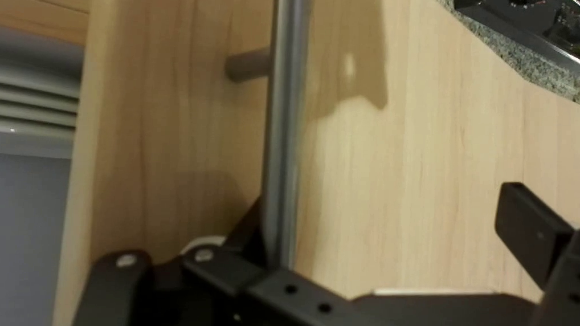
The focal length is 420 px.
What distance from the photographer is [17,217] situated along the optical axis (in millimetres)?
408

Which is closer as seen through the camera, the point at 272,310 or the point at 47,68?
the point at 272,310

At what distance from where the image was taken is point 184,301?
0.115m

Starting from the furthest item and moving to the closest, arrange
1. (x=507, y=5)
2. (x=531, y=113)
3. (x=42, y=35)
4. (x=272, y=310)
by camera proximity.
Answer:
(x=507, y=5) > (x=531, y=113) > (x=42, y=35) > (x=272, y=310)

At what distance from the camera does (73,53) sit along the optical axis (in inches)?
8.21

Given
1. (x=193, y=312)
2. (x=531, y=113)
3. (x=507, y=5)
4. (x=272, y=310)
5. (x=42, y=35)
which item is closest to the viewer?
(x=272, y=310)

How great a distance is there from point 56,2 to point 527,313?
21.9 centimetres

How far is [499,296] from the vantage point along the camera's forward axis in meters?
0.093

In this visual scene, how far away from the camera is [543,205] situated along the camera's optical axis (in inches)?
5.24

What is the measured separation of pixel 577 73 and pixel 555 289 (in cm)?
126.7

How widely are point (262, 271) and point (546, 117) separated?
43.8 centimetres

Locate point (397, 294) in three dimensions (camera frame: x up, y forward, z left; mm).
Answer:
(-31, 98, -25)

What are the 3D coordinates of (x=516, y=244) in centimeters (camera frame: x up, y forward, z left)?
(-2.8, 14.3, -7.9)

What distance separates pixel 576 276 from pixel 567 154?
45.1 cm

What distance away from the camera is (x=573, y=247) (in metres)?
0.107

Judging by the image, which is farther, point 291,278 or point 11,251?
point 11,251

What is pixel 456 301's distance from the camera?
0.308ft

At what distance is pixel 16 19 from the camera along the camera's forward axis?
190mm

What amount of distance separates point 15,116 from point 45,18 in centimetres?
5.4

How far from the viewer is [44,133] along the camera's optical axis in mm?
226

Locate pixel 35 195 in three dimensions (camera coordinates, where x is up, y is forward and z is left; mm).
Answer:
(-31, 413, 243)

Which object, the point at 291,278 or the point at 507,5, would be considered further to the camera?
the point at 507,5

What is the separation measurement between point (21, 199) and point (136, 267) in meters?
0.370
